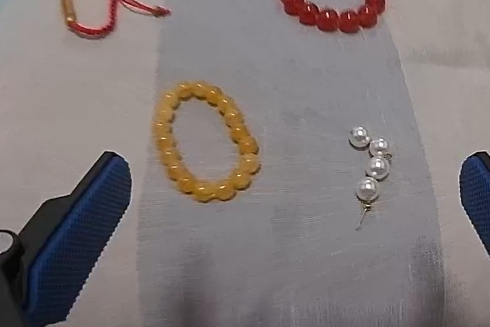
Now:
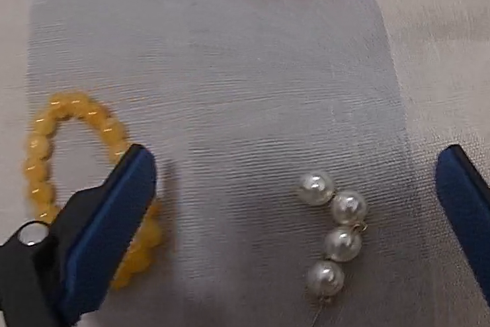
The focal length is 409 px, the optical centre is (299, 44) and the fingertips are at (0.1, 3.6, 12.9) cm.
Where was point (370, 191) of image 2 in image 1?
[393, 142]
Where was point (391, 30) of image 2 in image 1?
[402, 58]
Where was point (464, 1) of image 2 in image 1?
[448, 44]
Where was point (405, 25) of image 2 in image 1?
[411, 56]
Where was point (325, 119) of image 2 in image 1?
[364, 103]
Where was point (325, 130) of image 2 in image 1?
[364, 109]
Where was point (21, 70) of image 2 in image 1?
[151, 66]
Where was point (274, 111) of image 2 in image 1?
[331, 98]
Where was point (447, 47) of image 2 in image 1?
[437, 69]
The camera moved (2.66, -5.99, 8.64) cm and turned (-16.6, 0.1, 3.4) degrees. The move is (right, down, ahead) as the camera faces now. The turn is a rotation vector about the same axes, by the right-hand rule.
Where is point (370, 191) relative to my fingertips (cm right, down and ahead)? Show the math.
Same point in image 1: (393, 142)
Lens distortion: small
Without the rotation = (393, 142) rotated by (16.6, -0.1, -3.4) degrees = (392, 16)
Shift in y = 16 - 191 = -175 px
Pixels from centre = 16 - 44 = -28 px
Depth = (focal length * move down - pixels from centre * move ahead) / shift = (409 * (-5.99) - (-28) * 8.64) / (-175) = (-2449.91 - (-241.92)) / (-175) = -2207.99 / (-175) = 12.6 cm
Right of the camera ~ 2.3 cm
Down from the camera ~ 4.8 cm
Offset = (right, down, depth) - fingertips = (2.3, 4.8, 12.6) - (0.1, 3.6, 12.9) = (2.2, 1.2, -0.3) cm
Between the fingers? maybe
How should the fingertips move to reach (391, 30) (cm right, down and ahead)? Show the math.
Same point in image 1: (402, 58)
Lens distortion: small
Without the rotation = (402, 58) rotated by (16.6, -0.1, -3.4) degrees = (402, -69)
Shift in y = -69 - 30 = -99 px
Pixels from centre = -69 - 44 = -113 px
Depth = (focal length * move down - pixels from centre * move ahead) / shift = (409 * (-5.99) - (-113) * 8.64) / (-99) = (-2449.91 - (-976.32)) / (-99) = -1473.59 / (-99) = 14.9 cm
Right of the camera = (x - centre x) * depth / focal length = (391 - 299) * 14.9 / 409 = 3.4 cm
Down from the camera = (y - centre y) * depth / focal length = (30 - 44) * 14.9 / 409 = -0.5 cm
Offset = (right, down, depth) - fingertips = (3.4, -0.5, 14.9) - (0.1, 3.6, 12.9) = (3.3, -4.1, 2.0) cm
Between the fingers? no
